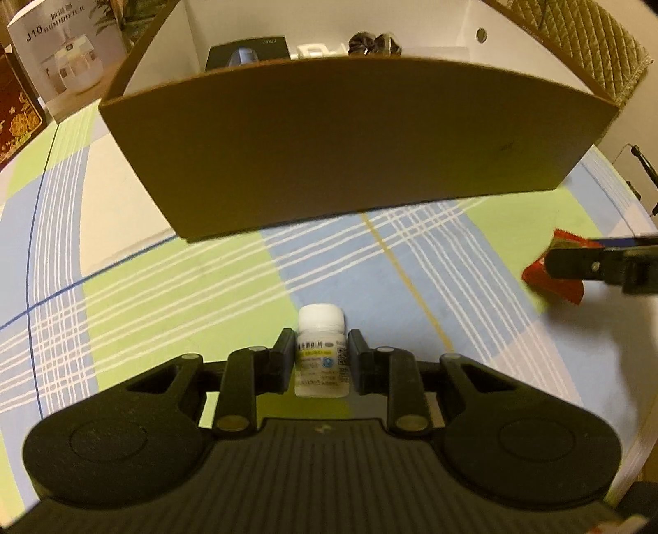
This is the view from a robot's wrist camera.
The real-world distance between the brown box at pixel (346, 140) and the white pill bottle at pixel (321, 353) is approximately 0.105 m.
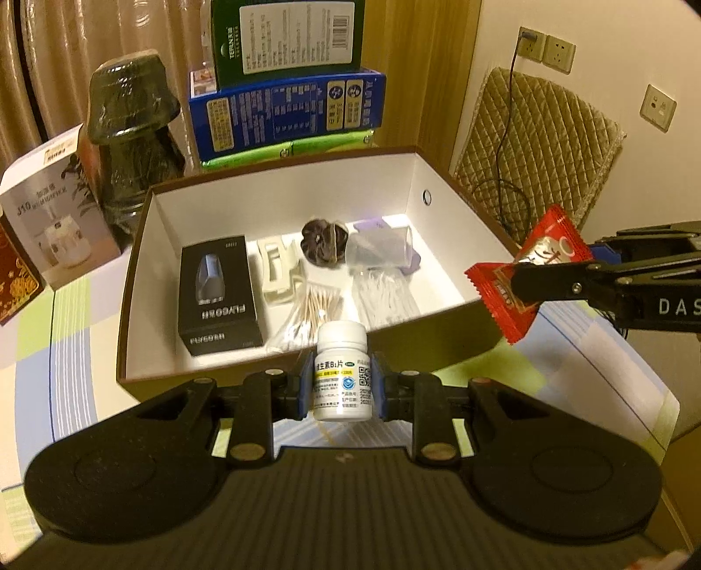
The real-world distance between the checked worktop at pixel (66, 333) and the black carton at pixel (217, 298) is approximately 0.243 m.
